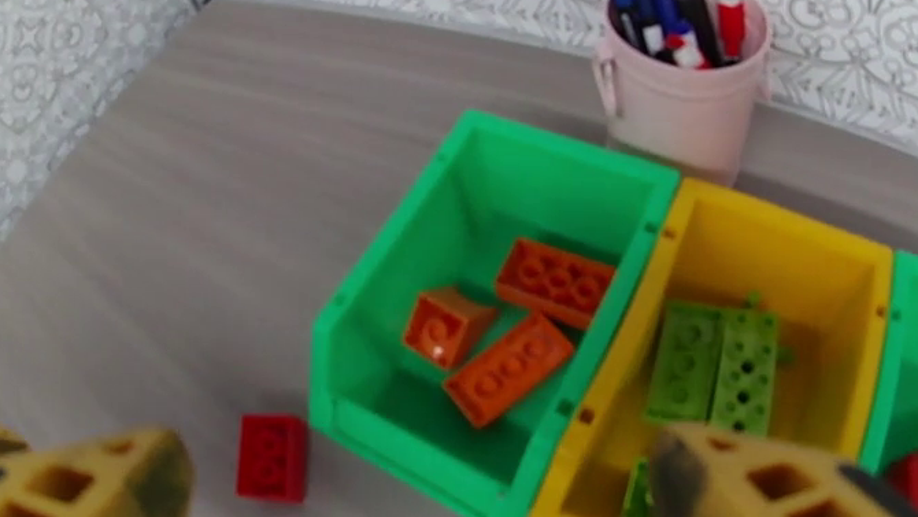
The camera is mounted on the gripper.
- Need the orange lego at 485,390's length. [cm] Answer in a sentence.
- The estimated length of the orange lego at 485,390 is 6.4 centimetres.
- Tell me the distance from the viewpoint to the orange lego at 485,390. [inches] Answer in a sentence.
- The orange lego at 485,390 sits 10.9 inches from the camera.
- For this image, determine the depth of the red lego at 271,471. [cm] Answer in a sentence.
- Measured from the camera, the red lego at 271,471 is 27.0 centimetres away.
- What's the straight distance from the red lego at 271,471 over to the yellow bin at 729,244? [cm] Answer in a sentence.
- Measured in 3D, the distance from the red lego at 271,471 to the yellow bin at 729,244 is 26.3 centimetres.
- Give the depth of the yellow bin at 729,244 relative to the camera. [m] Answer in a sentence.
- The distance from the camera to the yellow bin at 729,244 is 0.249 metres.
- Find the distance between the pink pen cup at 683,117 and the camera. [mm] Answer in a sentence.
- The camera is separated from the pink pen cup at 683,117 by 264 millimetres.
